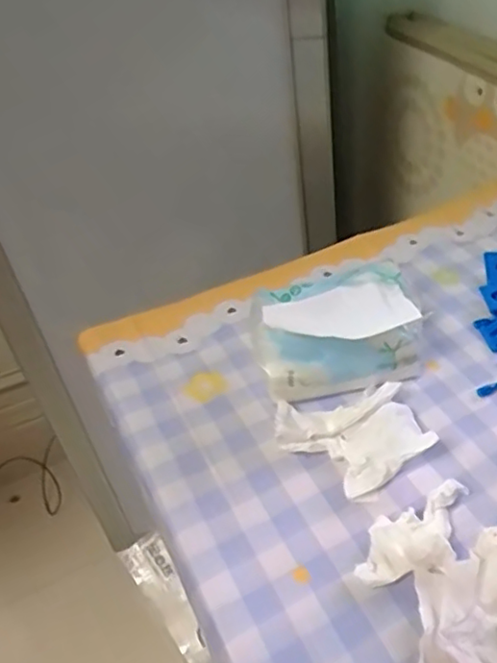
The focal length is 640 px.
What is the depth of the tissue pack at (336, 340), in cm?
53.5
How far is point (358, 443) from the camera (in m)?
0.464
